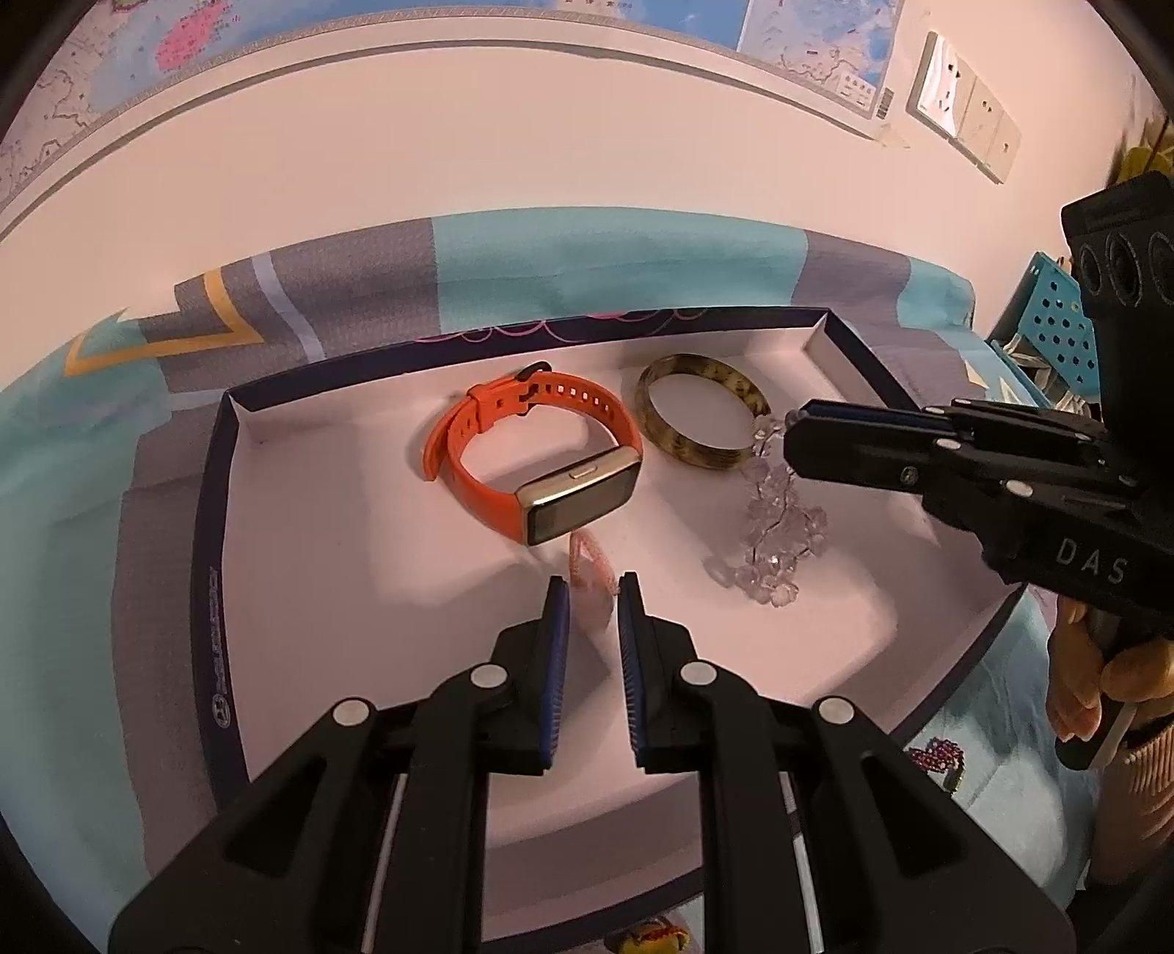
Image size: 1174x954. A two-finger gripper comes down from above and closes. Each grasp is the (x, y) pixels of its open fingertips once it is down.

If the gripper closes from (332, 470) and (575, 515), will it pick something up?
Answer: No

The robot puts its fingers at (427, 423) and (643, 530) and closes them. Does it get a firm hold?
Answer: Yes

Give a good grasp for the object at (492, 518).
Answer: [[410, 438], [657, 468]]

